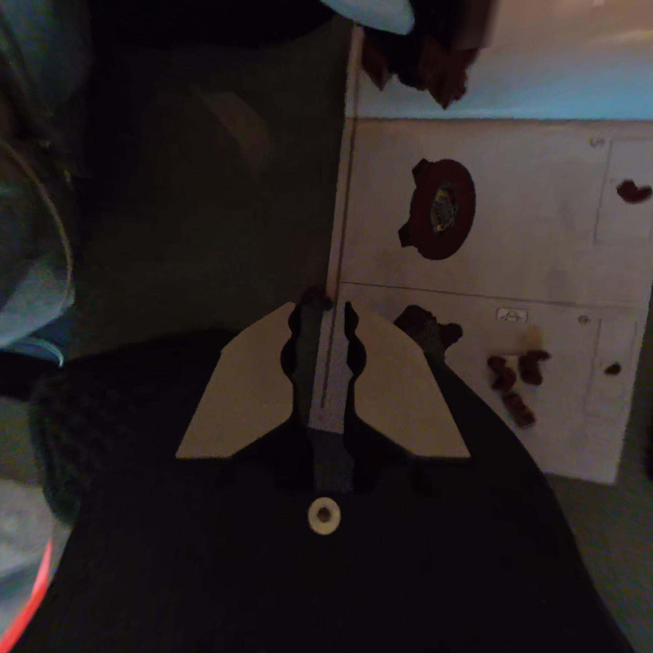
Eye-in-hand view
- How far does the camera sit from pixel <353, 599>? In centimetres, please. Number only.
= 4.0
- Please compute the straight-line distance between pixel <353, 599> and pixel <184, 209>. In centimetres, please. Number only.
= 21.6
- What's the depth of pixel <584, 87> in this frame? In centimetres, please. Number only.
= 14.2
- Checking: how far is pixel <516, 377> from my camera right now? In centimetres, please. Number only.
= 15.7
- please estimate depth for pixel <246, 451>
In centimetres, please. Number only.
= 6.4
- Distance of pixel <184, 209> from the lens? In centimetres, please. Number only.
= 18.8
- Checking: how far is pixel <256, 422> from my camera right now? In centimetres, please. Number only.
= 7.0
